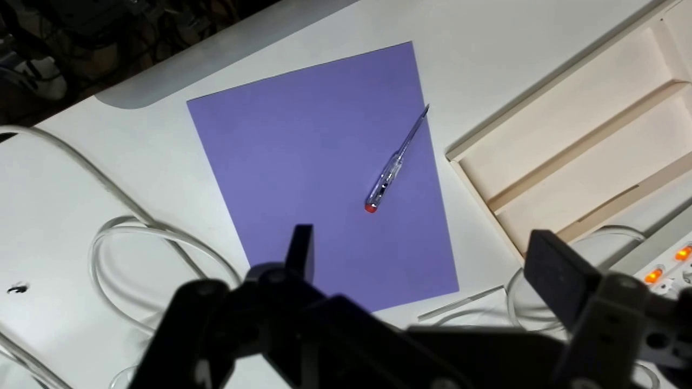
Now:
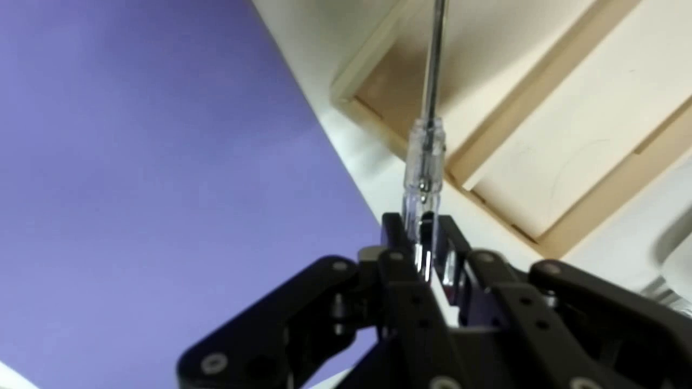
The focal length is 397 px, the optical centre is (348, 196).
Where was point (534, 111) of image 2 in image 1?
[534, 186]
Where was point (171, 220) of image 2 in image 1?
[354, 193]
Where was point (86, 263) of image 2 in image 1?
[308, 203]
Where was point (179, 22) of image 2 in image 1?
[397, 113]
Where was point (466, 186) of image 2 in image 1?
[496, 212]
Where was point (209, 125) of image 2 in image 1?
[390, 155]
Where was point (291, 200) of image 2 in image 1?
[411, 199]
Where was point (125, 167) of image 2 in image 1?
[347, 164]
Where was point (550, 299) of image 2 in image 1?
on the gripper
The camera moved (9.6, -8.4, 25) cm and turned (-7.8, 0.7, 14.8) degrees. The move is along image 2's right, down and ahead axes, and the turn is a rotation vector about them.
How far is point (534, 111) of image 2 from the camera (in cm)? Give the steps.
Same point in image 1: (534, 186)
Lens distortion: small
Corrected for the turn = (534, 186) rotated by (7.8, -0.7, -14.8) degrees = (516, 85)
Shift in y = 85 - 111 = -26 px
Pixels from centre = 85 - 196 = -111 px
Depth = (focal length * move down - pixels from centre * move ahead) / shift = (397 * (-8.4) - (-111) * 25) / (-26) = (-3334.8 - (-2775)) / (-26) = -559.8 / (-26) = 21.5 cm
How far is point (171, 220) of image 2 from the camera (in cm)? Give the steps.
Same point in image 1: (354, 193)
Lens distortion: small
Corrected for the turn = (354, 193) rotated by (7.8, -0.7, -14.8) degrees = (341, 138)
Shift in x = 341 - 171 = 170 px
Pixels from centre = 341 - 348 = -7 px
Depth = (focal length * move right - pixels from centre * move ahead) / shift = (397 * 9.6 - (-7) * 25) / 170 = (3811.2 - (-175)) / 170 = 3986.2 / 170 = 23.4 cm
